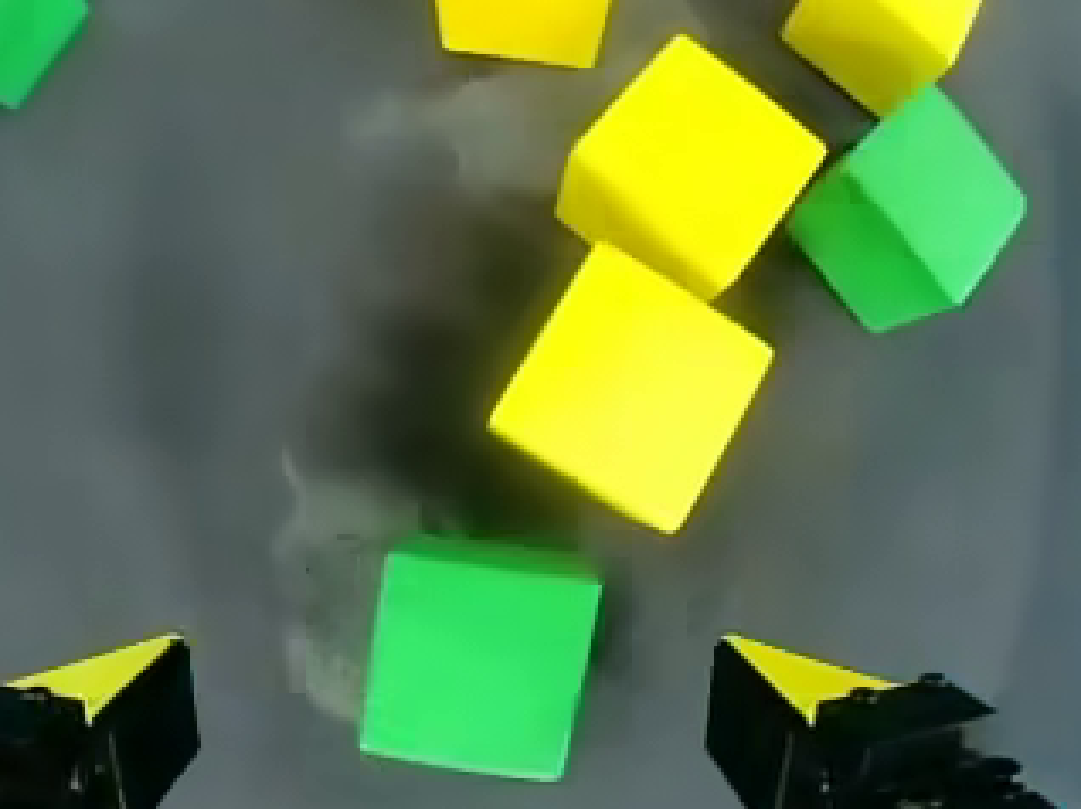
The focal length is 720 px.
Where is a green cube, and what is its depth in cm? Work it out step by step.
Position in the image: (481, 661)
Opposite edges: (372, 643), (584, 673)
Size in the image = sqrt((584 - 372)^2 + (673 - 643)^2) = 214 px
True size ≈ 2.9 cm
Distance from the camera = focal length * true size / size in the image = 720 * 2.9 / 214 = 9.8 cm
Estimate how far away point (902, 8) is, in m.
0.099
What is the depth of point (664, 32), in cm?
12.7
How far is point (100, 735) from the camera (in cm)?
7.2
